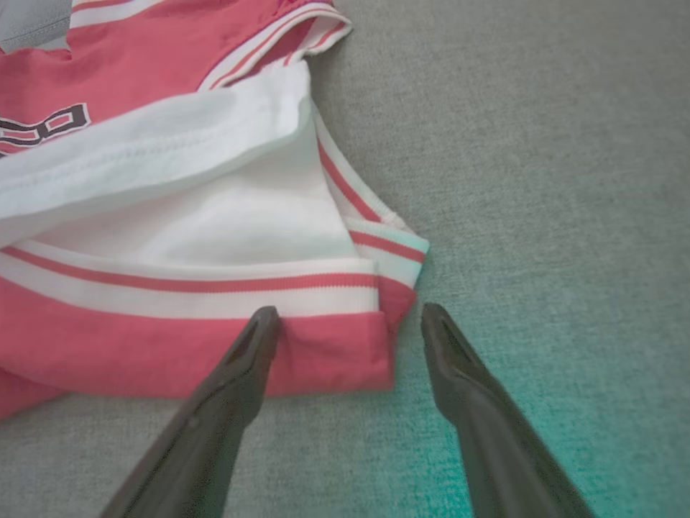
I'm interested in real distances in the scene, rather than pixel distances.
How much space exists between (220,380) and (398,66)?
0.505 ft

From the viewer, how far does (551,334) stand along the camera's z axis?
0.338ft

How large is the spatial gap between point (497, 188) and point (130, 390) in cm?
14.1

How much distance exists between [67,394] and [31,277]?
43 millimetres

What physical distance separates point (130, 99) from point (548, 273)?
206 mm

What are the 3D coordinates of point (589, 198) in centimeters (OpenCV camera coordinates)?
(8.3, -2.0, 12.0)

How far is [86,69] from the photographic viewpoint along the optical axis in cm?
21.2

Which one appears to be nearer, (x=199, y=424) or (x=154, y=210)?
(x=199, y=424)

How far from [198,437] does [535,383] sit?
0.292 ft

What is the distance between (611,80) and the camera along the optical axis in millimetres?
144

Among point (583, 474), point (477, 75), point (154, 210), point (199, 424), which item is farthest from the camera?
point (477, 75)

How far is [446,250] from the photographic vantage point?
0.394ft

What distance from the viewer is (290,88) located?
0.12 meters

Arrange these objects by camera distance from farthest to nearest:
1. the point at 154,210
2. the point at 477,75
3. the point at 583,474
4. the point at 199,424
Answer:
the point at 477,75
the point at 154,210
the point at 583,474
the point at 199,424

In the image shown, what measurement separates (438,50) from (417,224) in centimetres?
9.4

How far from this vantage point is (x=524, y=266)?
4.46 inches

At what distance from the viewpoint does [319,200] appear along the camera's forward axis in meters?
0.12

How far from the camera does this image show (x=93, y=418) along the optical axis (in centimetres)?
11.5

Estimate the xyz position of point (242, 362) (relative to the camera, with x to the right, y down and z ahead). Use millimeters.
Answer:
(-25, 25, 83)

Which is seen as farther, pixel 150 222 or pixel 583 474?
pixel 150 222

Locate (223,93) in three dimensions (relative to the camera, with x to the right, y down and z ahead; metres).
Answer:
(-0.041, -0.056, 0.124)

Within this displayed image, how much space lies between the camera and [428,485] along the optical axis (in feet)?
0.30
